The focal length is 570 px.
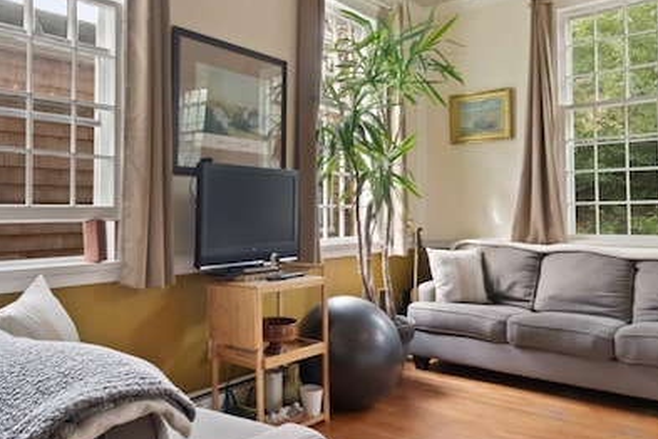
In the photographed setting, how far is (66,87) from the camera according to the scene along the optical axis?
310 cm

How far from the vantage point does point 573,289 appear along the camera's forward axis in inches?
158

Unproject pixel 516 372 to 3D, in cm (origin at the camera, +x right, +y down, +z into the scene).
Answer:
(119, 98, 376)

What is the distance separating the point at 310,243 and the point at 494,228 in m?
1.94

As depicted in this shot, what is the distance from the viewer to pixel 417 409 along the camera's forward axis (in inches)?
131

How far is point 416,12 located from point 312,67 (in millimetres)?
1869

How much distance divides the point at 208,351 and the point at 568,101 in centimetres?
342

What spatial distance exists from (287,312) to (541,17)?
9.85ft

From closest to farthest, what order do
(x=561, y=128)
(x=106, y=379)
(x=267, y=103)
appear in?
1. (x=106, y=379)
2. (x=267, y=103)
3. (x=561, y=128)

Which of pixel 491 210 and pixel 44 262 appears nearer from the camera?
pixel 44 262

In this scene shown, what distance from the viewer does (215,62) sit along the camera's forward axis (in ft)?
10.4

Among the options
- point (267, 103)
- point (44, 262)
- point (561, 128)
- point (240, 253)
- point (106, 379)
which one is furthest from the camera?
point (561, 128)

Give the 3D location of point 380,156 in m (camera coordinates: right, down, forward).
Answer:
(0.33, -0.42, 3.86)

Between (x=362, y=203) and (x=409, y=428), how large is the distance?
185 cm

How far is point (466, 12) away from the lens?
5.11m

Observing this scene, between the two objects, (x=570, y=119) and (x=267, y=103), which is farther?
(x=570, y=119)

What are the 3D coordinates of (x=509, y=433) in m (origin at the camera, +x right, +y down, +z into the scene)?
(0.91, 1.09, 2.99)

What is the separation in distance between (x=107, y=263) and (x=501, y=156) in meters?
3.43

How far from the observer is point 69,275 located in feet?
8.02

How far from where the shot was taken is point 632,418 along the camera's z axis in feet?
10.7

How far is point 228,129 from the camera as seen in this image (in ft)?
10.7

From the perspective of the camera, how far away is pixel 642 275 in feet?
12.7

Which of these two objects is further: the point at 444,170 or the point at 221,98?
the point at 444,170
